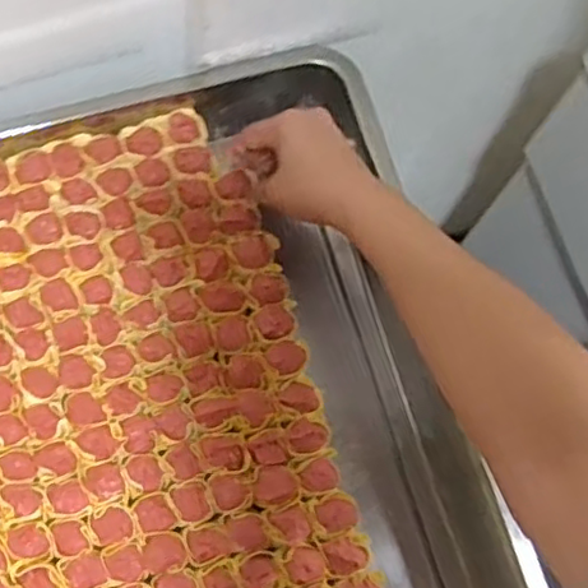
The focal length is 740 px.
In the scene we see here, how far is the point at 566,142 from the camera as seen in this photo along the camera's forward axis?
0.677 m

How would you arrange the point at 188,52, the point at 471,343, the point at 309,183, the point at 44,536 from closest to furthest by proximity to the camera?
1. the point at 471,343
2. the point at 44,536
3. the point at 309,183
4. the point at 188,52

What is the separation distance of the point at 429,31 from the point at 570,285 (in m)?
0.245

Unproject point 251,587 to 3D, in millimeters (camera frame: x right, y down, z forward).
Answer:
(-26, 196, 474)

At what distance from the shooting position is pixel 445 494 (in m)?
0.545

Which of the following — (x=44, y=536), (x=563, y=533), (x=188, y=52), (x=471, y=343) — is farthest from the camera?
(x=188, y=52)

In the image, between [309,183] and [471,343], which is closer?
[471,343]

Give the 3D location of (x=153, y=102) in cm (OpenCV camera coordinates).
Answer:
(-11.5, -14.7, 62.0)

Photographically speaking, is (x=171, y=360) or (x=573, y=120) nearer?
(x=171, y=360)

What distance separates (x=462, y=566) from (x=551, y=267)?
0.299 metres

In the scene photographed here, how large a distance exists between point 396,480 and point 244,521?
0.122m

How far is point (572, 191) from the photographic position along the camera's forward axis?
2.231 feet

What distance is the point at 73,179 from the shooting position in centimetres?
57.5

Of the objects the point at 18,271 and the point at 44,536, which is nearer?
the point at 44,536

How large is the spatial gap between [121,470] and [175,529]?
0.184 ft

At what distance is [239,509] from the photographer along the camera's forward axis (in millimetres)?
493

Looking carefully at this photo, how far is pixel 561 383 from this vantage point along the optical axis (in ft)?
1.242

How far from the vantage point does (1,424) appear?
488 millimetres

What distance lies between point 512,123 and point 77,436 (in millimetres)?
524

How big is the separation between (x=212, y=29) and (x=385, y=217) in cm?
20.6

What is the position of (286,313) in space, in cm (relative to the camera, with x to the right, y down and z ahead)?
(-0.8, 1.6, 55.4)

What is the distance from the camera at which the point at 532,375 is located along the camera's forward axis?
0.389 m

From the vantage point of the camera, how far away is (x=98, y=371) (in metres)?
0.517
